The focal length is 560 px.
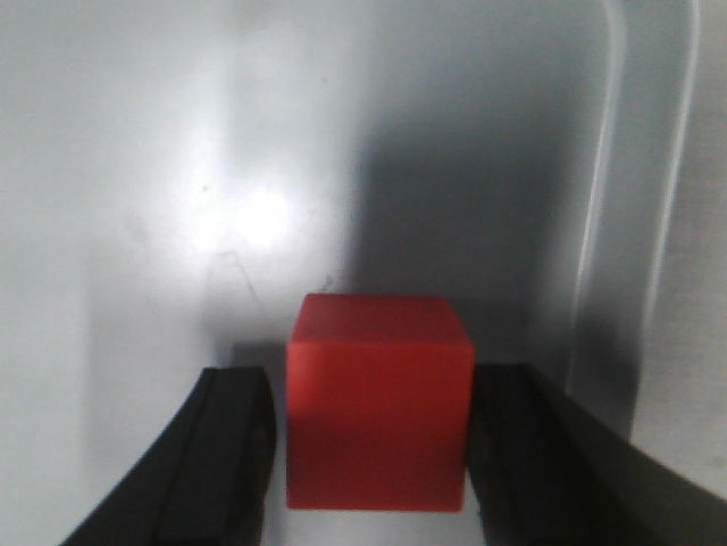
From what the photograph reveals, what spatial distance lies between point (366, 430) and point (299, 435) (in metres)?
0.013

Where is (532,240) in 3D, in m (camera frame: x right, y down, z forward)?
(0.039, -0.003, 0.130)

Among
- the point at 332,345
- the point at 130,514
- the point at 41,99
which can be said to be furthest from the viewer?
the point at 41,99

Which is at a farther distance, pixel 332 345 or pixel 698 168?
pixel 698 168

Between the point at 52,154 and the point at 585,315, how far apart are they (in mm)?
127

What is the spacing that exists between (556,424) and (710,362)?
71mm

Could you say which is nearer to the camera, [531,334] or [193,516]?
[193,516]

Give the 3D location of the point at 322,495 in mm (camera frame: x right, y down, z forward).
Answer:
(-8, 47, 109)

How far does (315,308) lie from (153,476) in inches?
1.99

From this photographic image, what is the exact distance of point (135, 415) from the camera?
0.454 ft

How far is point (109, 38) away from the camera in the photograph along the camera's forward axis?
0.121 m

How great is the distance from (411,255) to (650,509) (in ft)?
0.244

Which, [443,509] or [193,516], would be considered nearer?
[193,516]

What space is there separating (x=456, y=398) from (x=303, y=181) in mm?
58

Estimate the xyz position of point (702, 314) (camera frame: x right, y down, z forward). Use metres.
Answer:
(0.082, 0.015, 0.136)

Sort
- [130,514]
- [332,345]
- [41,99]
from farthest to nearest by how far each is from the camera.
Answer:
[41,99] → [332,345] → [130,514]

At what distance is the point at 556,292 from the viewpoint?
13.2 cm

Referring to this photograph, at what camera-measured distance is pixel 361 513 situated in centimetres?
14.1

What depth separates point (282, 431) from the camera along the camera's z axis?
0.441ft

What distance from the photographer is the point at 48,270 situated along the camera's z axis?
13.2cm

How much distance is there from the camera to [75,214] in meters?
0.129

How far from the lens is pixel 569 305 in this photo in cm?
13.3

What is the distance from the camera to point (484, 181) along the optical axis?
0.419 ft
